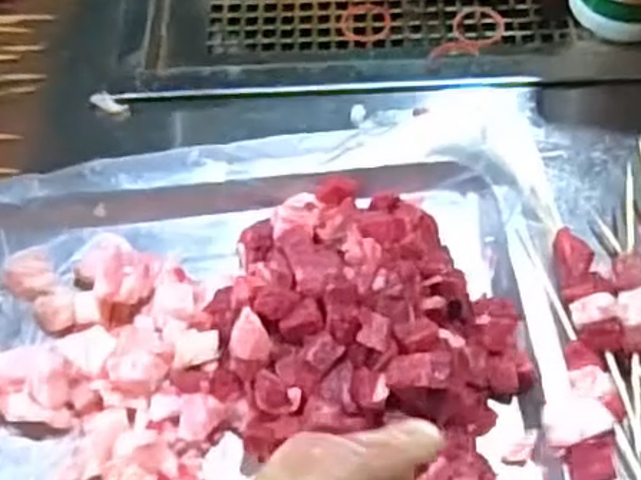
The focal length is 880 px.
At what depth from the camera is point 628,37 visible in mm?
495

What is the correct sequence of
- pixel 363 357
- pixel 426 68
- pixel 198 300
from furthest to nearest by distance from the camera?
pixel 426 68
pixel 198 300
pixel 363 357

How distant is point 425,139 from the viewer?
0.429 metres

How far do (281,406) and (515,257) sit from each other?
12.9cm

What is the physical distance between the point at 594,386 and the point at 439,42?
23.1 centimetres

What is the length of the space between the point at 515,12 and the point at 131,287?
0.284 m

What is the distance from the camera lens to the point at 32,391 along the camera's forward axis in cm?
38.4

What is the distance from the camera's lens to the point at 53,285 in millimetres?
420

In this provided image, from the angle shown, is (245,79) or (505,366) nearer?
(505,366)

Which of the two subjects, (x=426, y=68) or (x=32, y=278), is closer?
(x=32, y=278)

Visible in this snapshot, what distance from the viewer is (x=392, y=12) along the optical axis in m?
0.527

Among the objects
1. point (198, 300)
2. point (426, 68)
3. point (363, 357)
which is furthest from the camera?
point (426, 68)

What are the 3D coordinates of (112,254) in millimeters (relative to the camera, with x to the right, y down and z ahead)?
(-94, 6, 406)

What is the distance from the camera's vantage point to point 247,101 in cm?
48.4

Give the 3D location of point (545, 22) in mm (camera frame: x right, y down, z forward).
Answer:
(136, -132, 516)

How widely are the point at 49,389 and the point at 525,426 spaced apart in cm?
20.1

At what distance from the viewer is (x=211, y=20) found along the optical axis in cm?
53.0

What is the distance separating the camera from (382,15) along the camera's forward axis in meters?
0.527

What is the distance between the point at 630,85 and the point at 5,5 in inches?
14.56

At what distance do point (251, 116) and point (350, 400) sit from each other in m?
0.187

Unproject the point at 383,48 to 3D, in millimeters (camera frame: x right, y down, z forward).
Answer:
(38, -115, 513)

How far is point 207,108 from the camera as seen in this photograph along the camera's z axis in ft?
1.579
